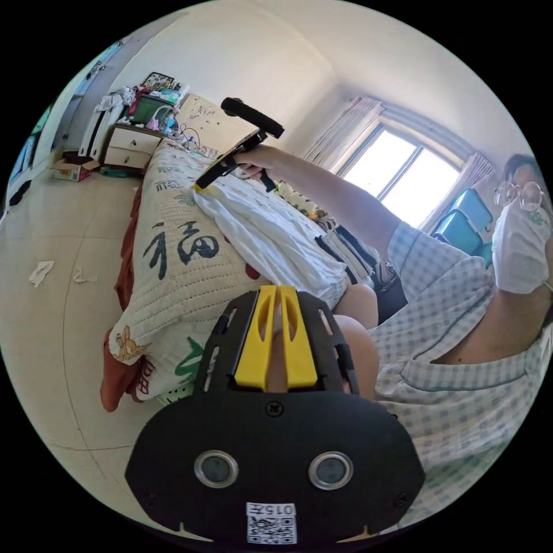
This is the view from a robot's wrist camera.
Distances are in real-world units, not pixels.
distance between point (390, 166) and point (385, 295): 219.8 centimeters
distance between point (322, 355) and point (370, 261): 88.0 centimeters
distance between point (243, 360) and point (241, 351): 0.7 centimeters
